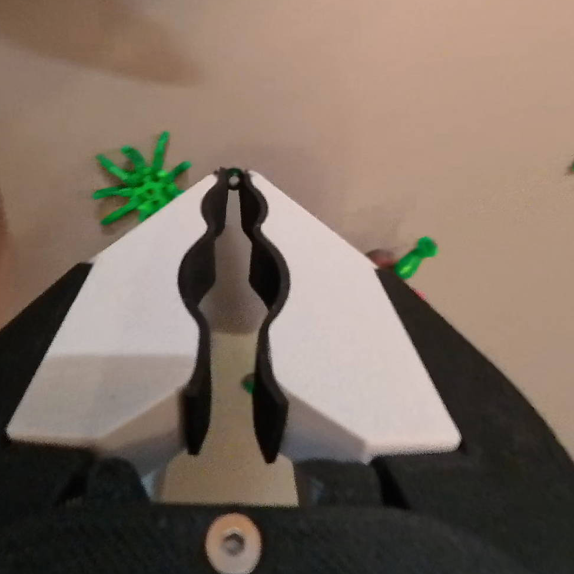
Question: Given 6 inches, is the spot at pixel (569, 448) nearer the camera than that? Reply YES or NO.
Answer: NO.

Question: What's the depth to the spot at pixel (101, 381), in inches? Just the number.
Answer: 2.8

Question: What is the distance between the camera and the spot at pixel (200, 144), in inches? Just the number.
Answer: 6.9

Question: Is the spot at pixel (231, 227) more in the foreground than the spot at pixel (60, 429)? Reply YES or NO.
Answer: NO.

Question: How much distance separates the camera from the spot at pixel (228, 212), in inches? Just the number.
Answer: 7.2

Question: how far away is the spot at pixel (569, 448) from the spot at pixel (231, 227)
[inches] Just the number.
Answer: 7.2

